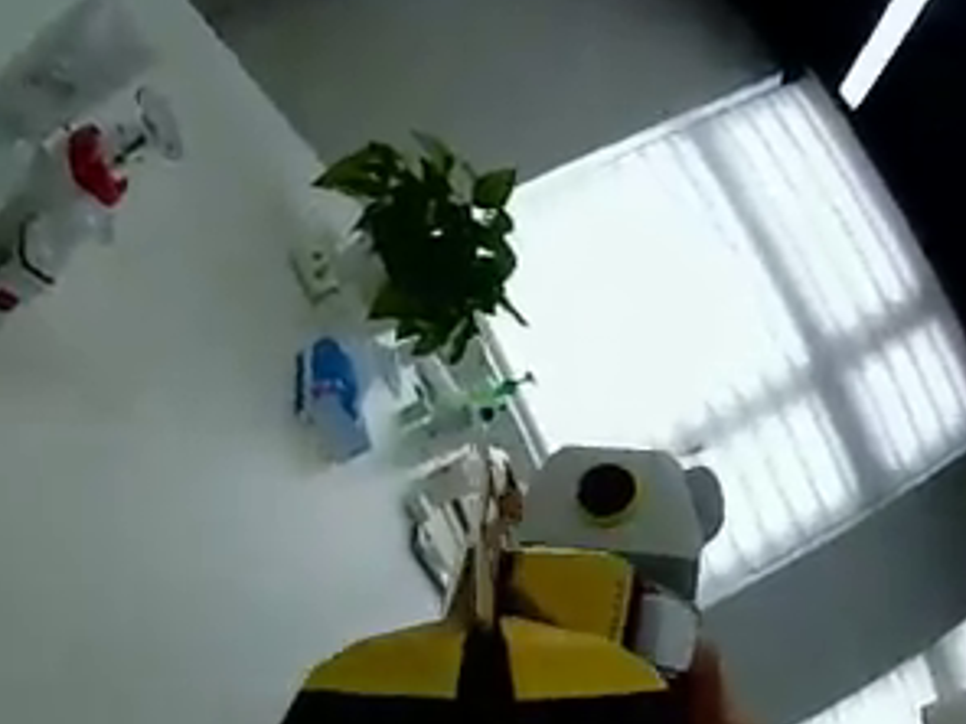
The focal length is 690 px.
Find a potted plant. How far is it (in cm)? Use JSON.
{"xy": [435, 226], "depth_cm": 103.7}
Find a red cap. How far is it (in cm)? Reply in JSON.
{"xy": [89, 161], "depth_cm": 29.3}
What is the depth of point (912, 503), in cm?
228.9
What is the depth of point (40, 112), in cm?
25.8
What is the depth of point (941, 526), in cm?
225.7
